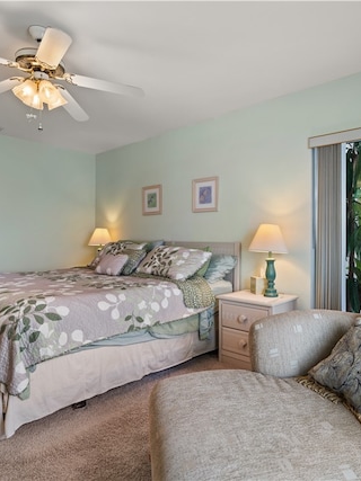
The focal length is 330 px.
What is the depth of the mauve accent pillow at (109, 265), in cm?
345.1
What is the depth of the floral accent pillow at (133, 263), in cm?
348.6
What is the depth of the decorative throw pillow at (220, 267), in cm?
316.6
